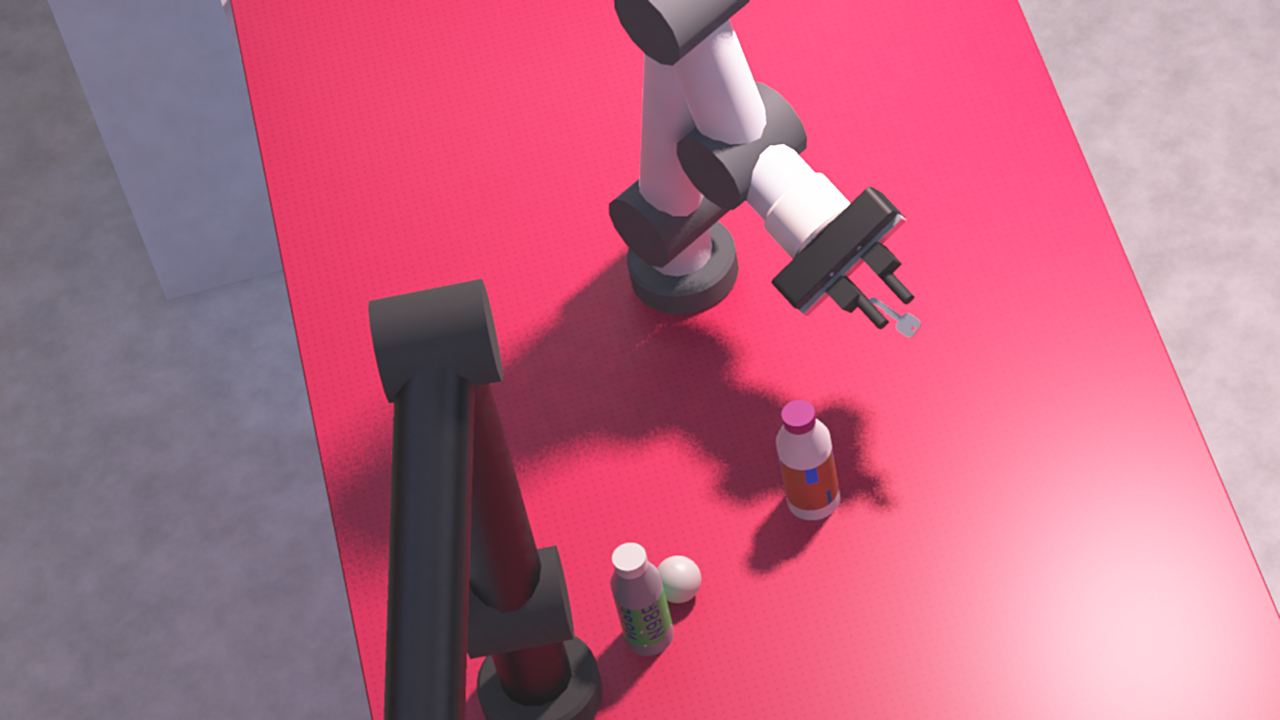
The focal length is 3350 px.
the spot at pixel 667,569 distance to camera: 3.04 metres
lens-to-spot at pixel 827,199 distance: 3.03 metres
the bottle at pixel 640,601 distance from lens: 2.97 metres
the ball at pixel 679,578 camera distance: 3.04 metres
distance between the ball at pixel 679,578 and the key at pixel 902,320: 0.31 metres
